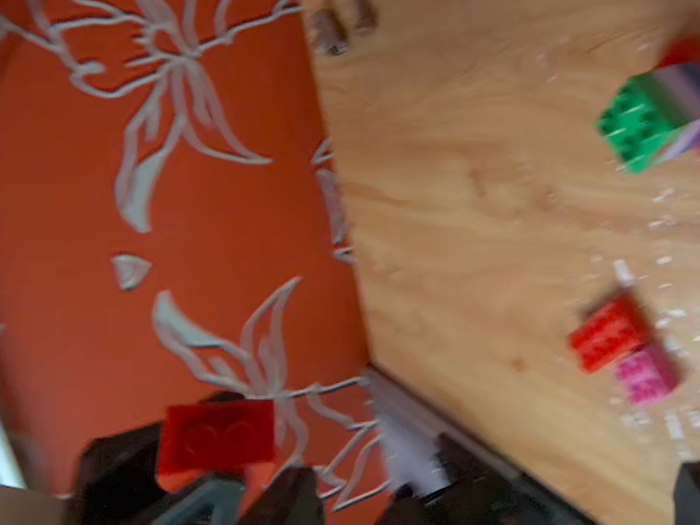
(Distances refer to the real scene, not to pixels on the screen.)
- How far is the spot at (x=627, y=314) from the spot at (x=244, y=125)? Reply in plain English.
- Somewhere around 22.8 inches.
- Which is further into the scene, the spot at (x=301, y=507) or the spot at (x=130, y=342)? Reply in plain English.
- The more distant is the spot at (x=130, y=342).
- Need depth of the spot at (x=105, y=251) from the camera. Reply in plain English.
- The camera is 29.3 inches from the spot at (x=105, y=251).
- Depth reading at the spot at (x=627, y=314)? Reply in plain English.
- The camera is 13.4 inches from the spot at (x=627, y=314).
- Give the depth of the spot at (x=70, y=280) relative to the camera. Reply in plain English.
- Around 29.1 inches.
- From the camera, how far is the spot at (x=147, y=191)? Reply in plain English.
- 29.4 inches from the camera.
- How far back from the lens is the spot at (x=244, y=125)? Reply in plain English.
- That's 30.3 inches.
